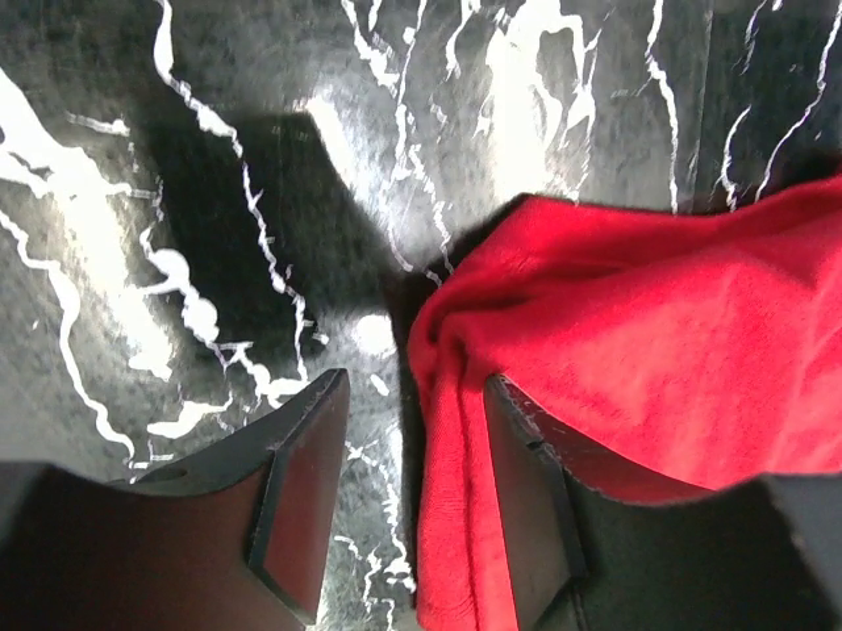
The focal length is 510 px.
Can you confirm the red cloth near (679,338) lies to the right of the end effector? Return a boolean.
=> true
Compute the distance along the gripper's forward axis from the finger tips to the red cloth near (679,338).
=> 24 millimetres
